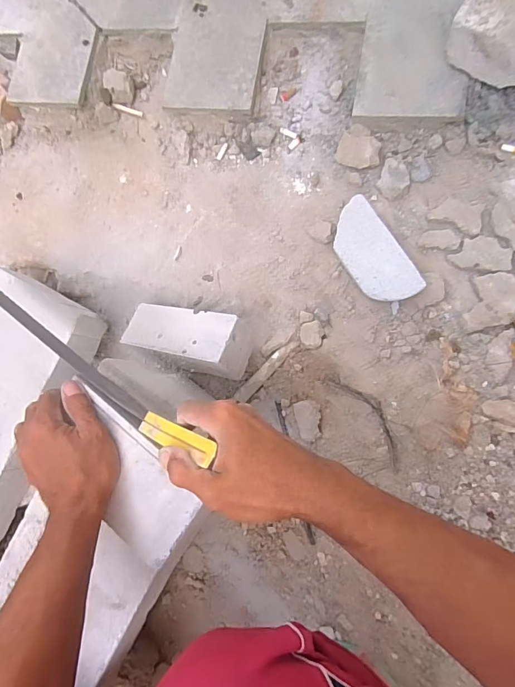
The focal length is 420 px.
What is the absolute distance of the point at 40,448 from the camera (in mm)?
403

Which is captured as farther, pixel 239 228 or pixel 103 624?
pixel 239 228

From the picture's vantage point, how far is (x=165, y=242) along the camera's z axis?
680mm

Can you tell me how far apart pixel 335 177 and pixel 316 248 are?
110mm

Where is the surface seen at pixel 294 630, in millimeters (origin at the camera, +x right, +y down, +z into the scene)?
(25, 192, 279)

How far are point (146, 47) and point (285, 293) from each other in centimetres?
49.2

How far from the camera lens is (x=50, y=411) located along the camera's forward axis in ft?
1.375

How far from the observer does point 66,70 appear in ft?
2.310

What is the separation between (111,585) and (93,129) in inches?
28.17

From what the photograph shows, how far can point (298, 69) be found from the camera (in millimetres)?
651

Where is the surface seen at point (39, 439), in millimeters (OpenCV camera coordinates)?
(-212, 93, 404)

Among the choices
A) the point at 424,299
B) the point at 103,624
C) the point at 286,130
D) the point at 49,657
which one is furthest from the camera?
the point at 286,130

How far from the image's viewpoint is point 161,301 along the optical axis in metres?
0.686

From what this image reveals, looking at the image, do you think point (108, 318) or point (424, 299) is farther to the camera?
point (108, 318)

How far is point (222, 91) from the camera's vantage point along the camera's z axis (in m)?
0.633

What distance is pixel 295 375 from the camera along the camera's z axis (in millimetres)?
611

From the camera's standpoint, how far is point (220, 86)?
25.00 inches

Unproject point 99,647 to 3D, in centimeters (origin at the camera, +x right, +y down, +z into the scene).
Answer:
(-18.5, 35.5, 48.7)

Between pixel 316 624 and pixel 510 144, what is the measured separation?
69.1cm

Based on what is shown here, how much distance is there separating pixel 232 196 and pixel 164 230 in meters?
0.124

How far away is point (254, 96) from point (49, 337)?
46.2cm

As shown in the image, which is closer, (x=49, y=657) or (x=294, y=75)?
(x=49, y=657)

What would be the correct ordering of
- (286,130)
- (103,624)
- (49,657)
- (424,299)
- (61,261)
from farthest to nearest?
(61,261)
(286,130)
(424,299)
(103,624)
(49,657)
